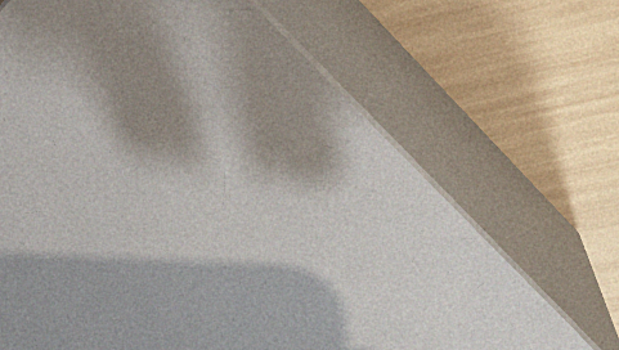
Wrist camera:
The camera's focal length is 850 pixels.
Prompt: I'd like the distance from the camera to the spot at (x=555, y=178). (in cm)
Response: about 21.0 cm

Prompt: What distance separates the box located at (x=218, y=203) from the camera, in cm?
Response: about 15.3 cm

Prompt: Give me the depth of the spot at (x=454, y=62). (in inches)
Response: about 7.8 in

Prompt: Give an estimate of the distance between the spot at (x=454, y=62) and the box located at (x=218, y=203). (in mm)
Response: about 75 mm

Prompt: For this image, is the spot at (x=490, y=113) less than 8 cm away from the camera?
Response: nope

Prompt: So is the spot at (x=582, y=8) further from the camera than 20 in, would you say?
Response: nope

